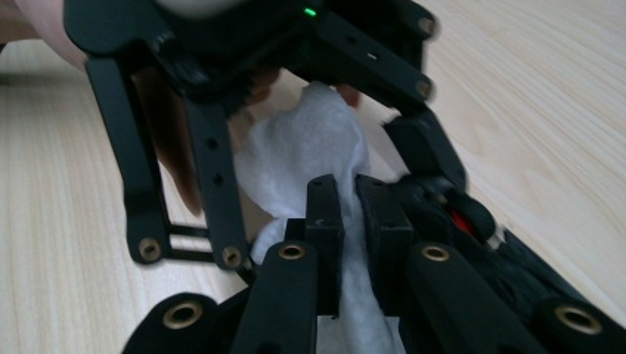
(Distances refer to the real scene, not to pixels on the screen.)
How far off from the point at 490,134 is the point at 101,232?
207 millimetres

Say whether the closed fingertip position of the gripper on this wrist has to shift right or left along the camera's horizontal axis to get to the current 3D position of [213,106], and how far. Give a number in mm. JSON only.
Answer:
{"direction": "left", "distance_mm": 37}

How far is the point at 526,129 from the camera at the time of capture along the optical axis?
18.2cm

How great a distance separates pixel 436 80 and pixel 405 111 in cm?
9.7

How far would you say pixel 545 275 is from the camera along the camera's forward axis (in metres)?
0.083

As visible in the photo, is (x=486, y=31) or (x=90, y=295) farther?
(x=486, y=31)

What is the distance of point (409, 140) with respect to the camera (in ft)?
0.418

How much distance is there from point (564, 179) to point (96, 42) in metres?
0.204

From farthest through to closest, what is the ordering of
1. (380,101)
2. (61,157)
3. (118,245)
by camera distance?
(61,157) > (118,245) > (380,101)

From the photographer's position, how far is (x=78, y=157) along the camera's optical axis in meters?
0.171

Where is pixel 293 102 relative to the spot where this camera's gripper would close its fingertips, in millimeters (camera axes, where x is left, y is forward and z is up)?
(21, 80, 51)

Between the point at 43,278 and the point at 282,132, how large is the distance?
4.95 inches

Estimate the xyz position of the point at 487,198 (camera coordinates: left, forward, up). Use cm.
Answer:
(-8.7, 15.8, -1.1)

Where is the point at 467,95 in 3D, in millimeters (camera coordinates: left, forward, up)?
(-96, 198, 51)

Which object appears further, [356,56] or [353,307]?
[356,56]

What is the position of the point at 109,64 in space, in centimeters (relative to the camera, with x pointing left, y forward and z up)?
(5.0, 7.9, 2.8)

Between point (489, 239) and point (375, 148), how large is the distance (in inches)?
3.52

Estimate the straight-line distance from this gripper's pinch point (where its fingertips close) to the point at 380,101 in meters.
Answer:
0.041

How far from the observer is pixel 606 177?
16.5 cm

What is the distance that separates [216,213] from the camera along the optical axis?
9.2 centimetres

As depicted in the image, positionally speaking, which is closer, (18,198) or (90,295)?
(90,295)

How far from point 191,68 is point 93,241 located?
108 millimetres

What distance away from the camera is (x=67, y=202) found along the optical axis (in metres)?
0.156

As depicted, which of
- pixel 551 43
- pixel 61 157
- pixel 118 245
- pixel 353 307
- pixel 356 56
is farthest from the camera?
pixel 551 43

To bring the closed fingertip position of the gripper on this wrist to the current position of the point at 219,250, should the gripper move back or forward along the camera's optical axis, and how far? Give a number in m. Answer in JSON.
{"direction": "back", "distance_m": 0.020}

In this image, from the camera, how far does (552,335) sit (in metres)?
0.049

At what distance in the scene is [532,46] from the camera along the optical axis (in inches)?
8.83
